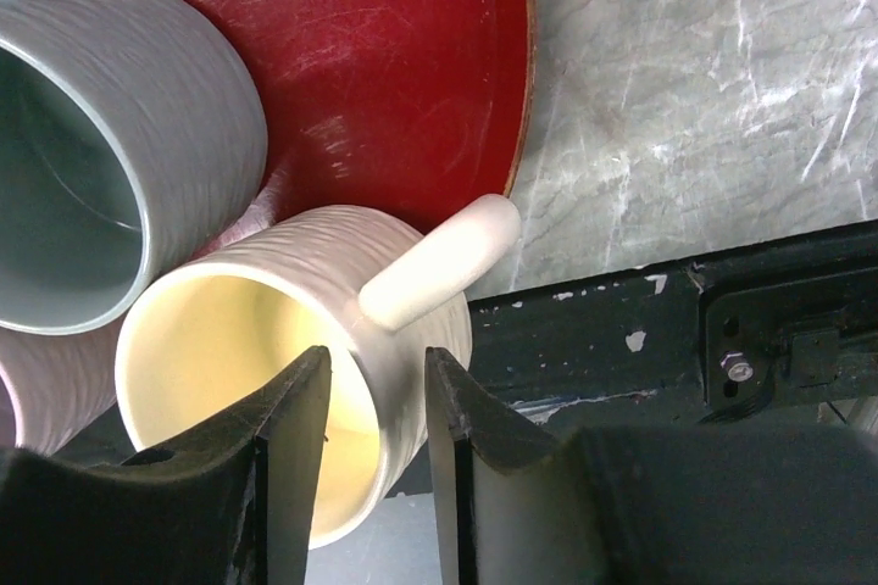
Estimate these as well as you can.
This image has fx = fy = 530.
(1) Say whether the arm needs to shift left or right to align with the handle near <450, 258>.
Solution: right
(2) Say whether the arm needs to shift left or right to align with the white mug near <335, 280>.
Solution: left
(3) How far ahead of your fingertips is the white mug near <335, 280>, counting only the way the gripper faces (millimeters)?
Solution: 12 mm
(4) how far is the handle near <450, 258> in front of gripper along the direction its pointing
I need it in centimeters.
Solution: 0.8 cm
